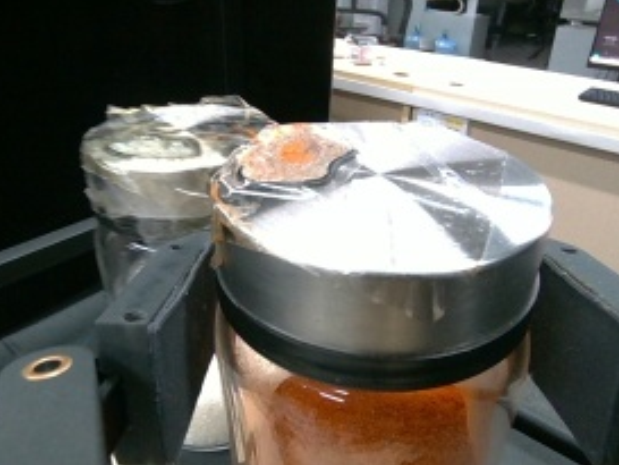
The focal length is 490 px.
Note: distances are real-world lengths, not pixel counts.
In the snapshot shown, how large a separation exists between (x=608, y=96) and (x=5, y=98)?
1.715 meters

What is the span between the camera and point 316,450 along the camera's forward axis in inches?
3.09

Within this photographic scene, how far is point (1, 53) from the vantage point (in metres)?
1.097

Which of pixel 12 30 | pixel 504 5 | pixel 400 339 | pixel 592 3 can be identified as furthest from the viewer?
pixel 504 5

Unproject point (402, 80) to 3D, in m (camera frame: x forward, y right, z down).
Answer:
(1.649, 0.313, -0.511)

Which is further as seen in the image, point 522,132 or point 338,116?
point 338,116

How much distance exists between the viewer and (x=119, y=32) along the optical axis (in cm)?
128.0

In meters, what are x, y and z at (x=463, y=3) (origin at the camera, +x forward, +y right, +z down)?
(4.871, 1.541, -2.290)

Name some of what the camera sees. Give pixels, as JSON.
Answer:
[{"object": "clear film", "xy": [293, 155]}]

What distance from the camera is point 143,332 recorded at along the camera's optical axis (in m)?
0.069

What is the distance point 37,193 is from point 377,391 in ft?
4.580

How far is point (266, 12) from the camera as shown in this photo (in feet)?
3.380

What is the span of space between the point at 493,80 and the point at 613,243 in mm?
696

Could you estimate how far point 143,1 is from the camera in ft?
4.209

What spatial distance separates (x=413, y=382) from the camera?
0.071 metres

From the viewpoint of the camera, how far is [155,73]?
4.433 ft

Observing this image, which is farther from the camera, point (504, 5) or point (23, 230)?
point (504, 5)

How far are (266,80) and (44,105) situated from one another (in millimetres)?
552
